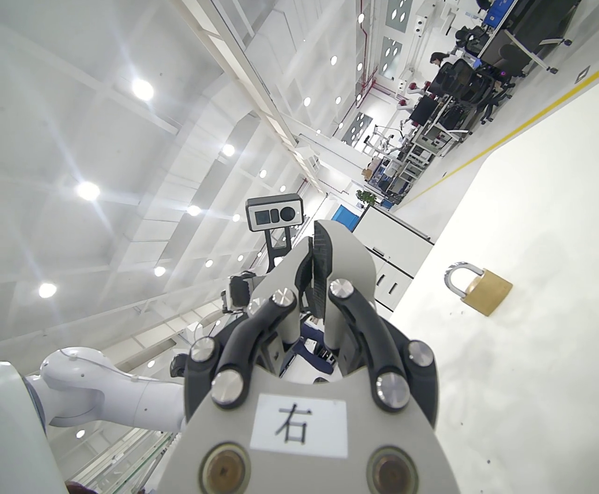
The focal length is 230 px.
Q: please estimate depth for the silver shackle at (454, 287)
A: ~252 millimeters
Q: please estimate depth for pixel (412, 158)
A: ~5781 millimeters
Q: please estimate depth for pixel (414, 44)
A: ~5020 millimeters
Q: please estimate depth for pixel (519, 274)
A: ~231 millimeters
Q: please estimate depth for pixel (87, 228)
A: ~2756 millimeters
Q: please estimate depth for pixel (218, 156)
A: ~3878 millimeters
